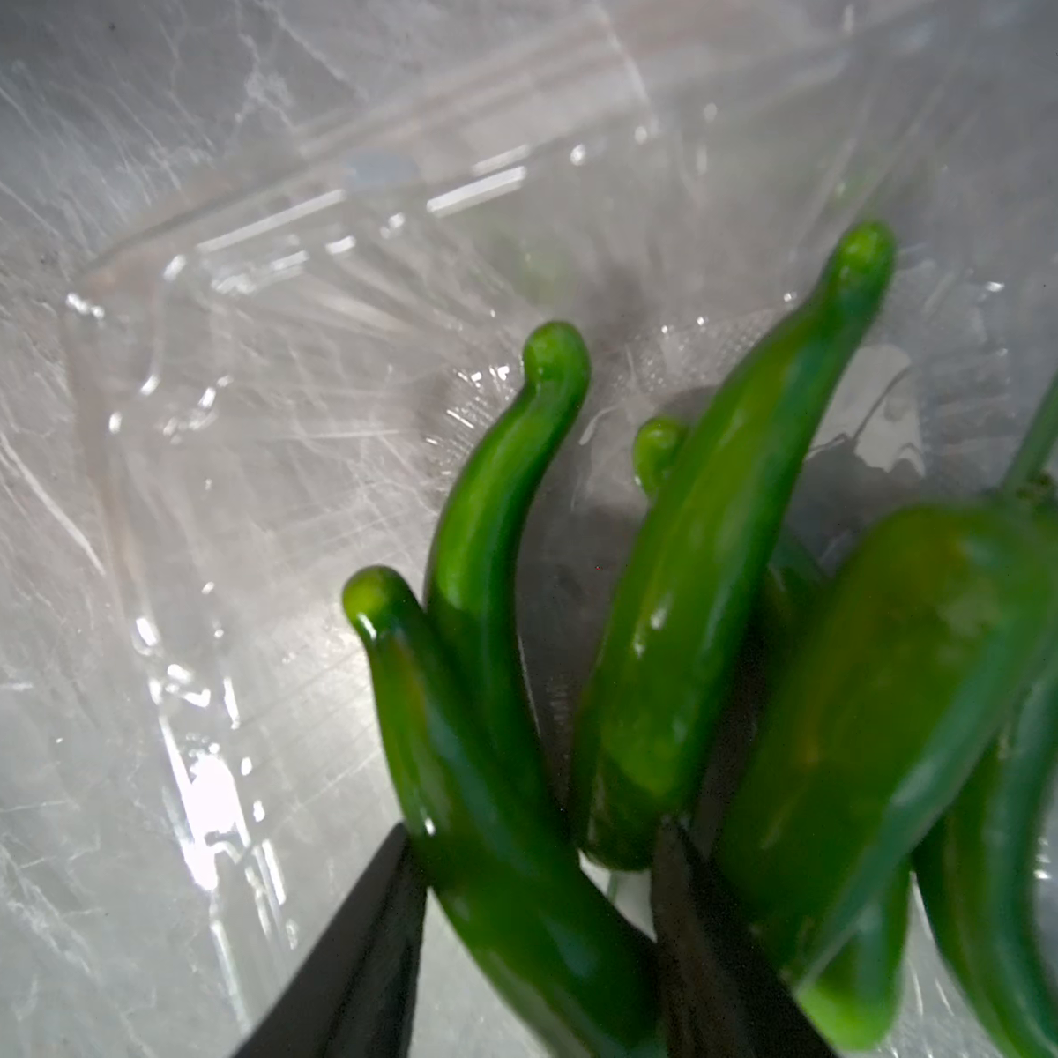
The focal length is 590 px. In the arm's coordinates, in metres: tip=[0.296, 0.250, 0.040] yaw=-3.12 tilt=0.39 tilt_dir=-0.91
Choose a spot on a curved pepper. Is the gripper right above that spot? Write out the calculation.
Curved pepper: at (468, 570)
Spot straight below the gripper: (539, 856)
Offset right in the image ≈ -0.015 m
Offset up in the image ≈ 0.040 m
Image right, in the arm's axes = (cos(yaw), sin(yaw)) = (cos(-3.12), sin(-3.12)) = (-1.000, -0.022)
Image up, in the arm's axes = (-sin(yaw), cos(yaw)) = (0.022, -1.000)
Move = offset right · image right + offset up · image up = -0.015 · (-1.000, -0.022) + 0.040 · (0.022, -1.000) = (0.016, -0.040) m
New position = tip + move = (0.296, 0.250) + (0.016, -0.040) = (0.312, 0.210) m
Length of the move = √(0.016² + (-0.040)²) = 0.043 m
Lined up (within 0.02 m)? 0.043 ≥ 0.02, so no
